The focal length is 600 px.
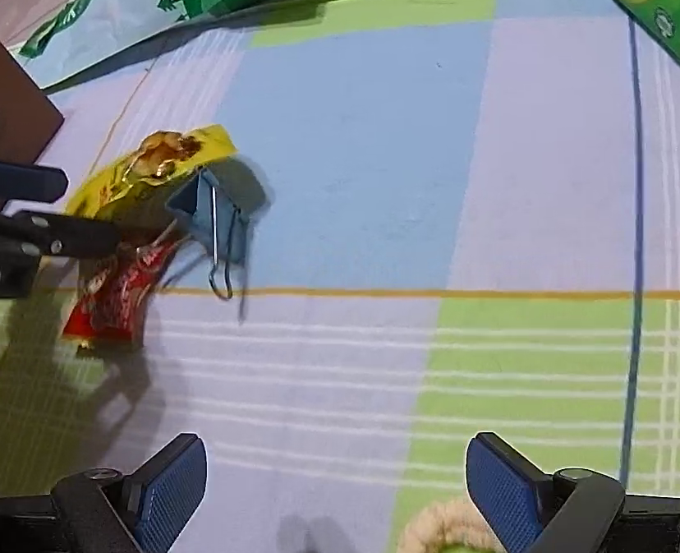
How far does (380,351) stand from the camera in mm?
231

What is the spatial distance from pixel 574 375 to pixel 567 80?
0.15 meters

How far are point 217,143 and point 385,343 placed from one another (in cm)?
11.5

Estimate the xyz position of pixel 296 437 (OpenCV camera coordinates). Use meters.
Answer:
(-0.016, 0.060, 0.223)

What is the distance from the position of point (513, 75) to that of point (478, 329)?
0.14 metres

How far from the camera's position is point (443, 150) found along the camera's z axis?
0.27 meters

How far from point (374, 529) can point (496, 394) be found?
63 millimetres

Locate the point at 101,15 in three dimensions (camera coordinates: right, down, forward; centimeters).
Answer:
(-16.9, -18.8, 38.7)

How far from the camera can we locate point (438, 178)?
0.26m

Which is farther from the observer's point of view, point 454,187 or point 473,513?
point 454,187

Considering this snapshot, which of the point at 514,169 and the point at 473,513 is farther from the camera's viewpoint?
the point at 514,169

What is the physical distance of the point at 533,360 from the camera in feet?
0.69

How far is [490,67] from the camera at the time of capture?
0.29 meters

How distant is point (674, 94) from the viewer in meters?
0.25

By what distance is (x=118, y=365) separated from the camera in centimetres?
26.5

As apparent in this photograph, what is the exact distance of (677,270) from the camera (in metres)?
0.21

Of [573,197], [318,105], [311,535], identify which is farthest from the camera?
[318,105]

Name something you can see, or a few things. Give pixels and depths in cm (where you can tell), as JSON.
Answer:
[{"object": "red packet", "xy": [111, 296], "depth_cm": 26.6}, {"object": "rope ring", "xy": [435, 543]}]
